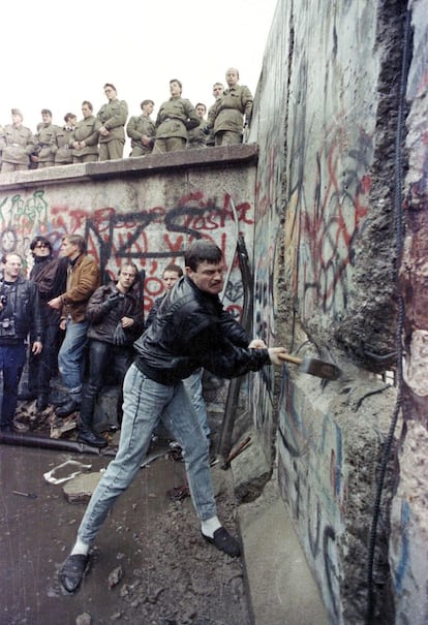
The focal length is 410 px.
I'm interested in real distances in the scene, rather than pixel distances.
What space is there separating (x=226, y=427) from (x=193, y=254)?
2.32m

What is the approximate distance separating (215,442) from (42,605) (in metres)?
2.23

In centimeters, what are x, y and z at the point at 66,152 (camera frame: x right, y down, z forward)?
(-314, -341, 870)

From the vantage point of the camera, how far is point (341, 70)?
169 cm

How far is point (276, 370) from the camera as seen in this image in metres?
2.78

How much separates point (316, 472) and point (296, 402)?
480 mm

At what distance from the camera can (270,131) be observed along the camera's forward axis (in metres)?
3.74

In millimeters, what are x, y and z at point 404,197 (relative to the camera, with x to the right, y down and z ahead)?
(560, -337, 1199)

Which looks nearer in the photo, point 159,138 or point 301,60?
point 301,60

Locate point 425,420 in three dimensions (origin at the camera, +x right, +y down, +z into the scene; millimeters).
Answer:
(553, 284, 1069)

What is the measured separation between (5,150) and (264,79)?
21.6 feet

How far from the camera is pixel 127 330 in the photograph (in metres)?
4.47

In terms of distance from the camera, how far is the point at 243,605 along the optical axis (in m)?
2.22

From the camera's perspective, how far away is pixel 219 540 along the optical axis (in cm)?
259

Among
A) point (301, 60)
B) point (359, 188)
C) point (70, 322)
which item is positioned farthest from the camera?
point (70, 322)

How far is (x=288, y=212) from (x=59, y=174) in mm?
4092

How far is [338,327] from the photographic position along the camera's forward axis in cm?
163

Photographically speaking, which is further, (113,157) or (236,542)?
(113,157)

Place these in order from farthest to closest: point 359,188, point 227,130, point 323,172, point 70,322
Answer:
1. point 227,130
2. point 70,322
3. point 323,172
4. point 359,188

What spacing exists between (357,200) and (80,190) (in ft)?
16.0

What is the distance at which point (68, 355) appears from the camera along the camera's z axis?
481cm

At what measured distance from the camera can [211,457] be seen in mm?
3922

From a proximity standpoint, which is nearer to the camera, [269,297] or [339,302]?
[339,302]
